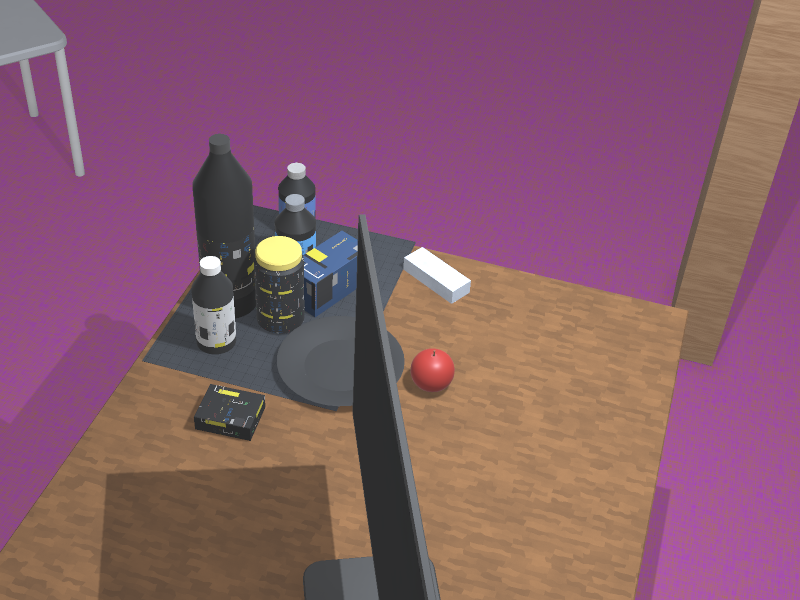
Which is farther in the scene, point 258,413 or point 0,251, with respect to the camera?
point 0,251

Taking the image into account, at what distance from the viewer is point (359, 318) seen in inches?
53.33

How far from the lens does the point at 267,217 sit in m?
2.006

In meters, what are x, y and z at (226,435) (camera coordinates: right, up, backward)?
(-0.248, -0.194, -1.624)

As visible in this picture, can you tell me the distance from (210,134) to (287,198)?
1.942 metres

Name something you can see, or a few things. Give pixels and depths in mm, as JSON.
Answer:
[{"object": "box", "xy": [329, 273], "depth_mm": 1791}, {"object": "jar", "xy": [279, 284], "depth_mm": 1712}]

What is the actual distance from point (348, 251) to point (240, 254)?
19.1 centimetres

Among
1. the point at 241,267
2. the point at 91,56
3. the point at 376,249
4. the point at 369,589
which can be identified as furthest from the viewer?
the point at 91,56

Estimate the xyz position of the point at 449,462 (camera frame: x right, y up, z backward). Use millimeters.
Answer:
(70, -230, -1609)

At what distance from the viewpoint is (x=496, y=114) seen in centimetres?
383.7

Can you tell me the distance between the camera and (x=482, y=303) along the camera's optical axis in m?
1.865

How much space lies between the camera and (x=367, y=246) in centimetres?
126.1

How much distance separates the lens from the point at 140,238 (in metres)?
3.256

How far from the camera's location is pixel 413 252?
191.3 centimetres

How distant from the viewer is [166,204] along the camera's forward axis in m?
3.380

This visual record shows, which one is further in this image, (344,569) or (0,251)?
(0,251)

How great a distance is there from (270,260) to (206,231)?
105 mm

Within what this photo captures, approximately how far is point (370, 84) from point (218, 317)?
7.806ft
